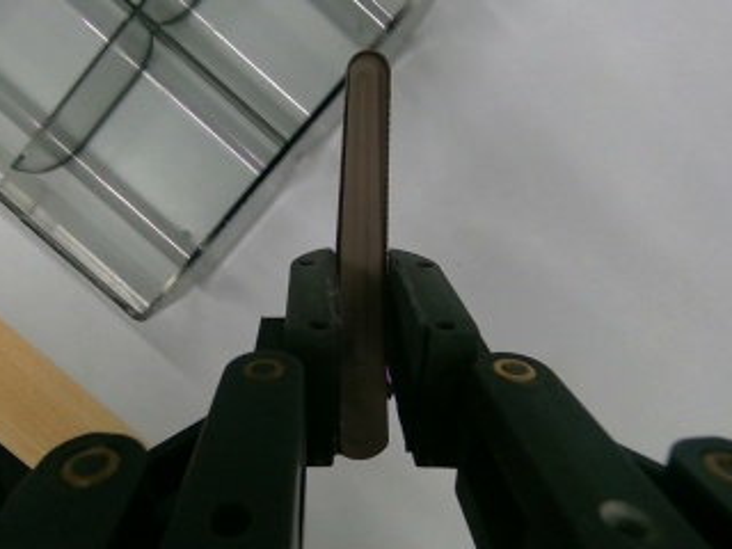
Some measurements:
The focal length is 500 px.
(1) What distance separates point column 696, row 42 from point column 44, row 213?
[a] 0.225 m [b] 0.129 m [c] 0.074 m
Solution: [a] 0.225 m
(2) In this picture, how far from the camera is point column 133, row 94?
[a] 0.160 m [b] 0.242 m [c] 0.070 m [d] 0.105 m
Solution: [a] 0.160 m
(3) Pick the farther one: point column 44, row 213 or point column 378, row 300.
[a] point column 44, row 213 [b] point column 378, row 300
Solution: [a] point column 44, row 213
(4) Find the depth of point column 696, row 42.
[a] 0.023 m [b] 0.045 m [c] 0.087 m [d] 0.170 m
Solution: [d] 0.170 m
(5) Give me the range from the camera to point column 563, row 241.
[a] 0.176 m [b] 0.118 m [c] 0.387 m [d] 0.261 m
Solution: [a] 0.176 m
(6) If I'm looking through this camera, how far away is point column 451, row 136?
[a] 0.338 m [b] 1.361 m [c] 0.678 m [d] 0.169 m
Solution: [d] 0.169 m
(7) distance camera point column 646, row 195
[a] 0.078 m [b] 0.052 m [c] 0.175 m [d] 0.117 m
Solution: [c] 0.175 m
